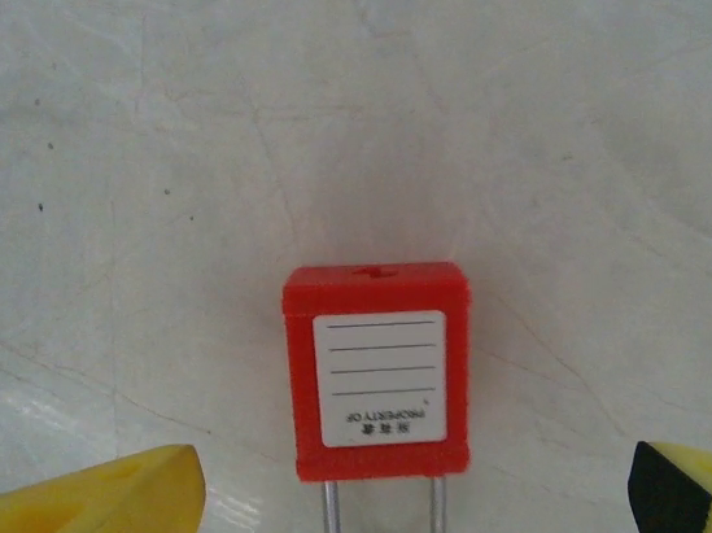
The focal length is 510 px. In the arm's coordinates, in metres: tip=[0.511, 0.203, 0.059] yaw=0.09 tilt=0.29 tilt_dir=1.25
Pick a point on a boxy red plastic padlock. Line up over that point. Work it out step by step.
Boxy red plastic padlock: pixel (379, 332)
Where the gripper would land: (406, 425)
Offset right in the picture ≈ -0.005 m
Offset up in the picture ≈ 0.022 m
Picture right, in the arm's axes = (cos(yaw), sin(yaw)) = (cos(0.09), sin(0.09)) = (0.996, 0.090)
Picture up, in the arm's axes = (-sin(yaw), cos(yaw)) = (-0.090, 0.996)
Move = offset right × picture right + offset up × picture up = -0.005 × (0.996, 0.090) + 0.022 × (-0.090, 0.996) = (-0.007, 0.021) m
New position = tip + move = (0.511, 0.203) + (-0.007, 0.021) = (0.504, 0.224) m
Length of the move = √((-0.007)² + 0.021²) = 0.022 m
Already lined up (within 0.02 m)? 0.022 ≥ 0.02, so no
